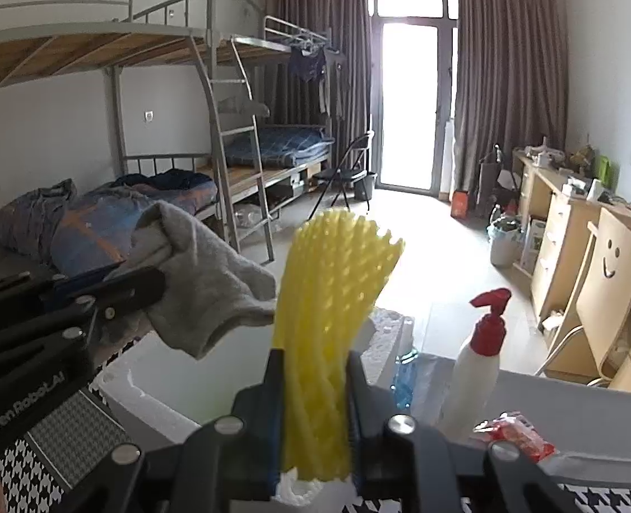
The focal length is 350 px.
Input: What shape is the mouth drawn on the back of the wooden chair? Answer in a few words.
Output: An upward-curving smile
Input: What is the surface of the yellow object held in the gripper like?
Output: It has a bumpy, net-like texture.
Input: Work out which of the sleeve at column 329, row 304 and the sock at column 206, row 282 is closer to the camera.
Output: The sleeve
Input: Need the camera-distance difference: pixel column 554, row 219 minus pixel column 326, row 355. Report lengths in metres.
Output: Roughly 1.44 m
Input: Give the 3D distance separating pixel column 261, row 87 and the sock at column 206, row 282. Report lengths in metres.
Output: Roughly 4.16 m
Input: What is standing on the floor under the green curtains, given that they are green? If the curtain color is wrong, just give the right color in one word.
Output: Brown
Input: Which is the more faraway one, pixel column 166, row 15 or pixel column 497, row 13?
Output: Pixel column 497, row 13
